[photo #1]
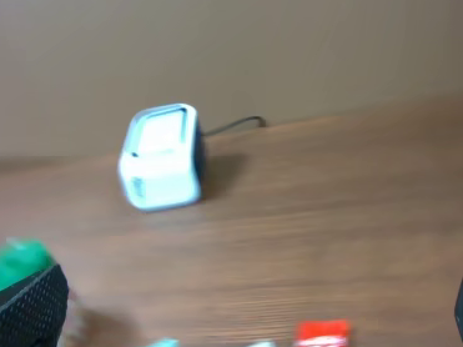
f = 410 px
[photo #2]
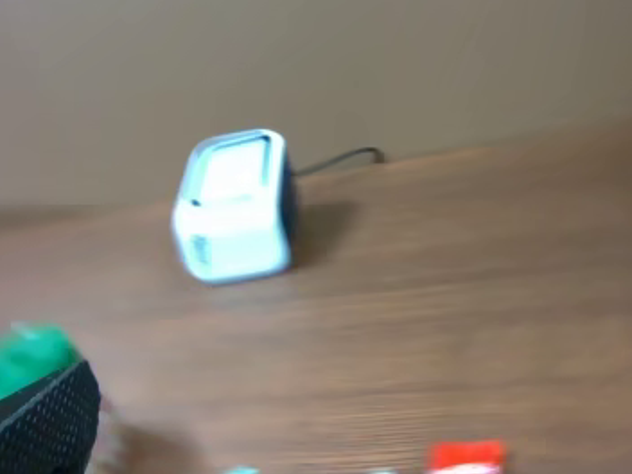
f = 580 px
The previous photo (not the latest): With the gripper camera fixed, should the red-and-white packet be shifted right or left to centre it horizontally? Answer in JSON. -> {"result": "left"}
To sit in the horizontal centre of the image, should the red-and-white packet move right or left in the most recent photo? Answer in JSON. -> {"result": "left"}
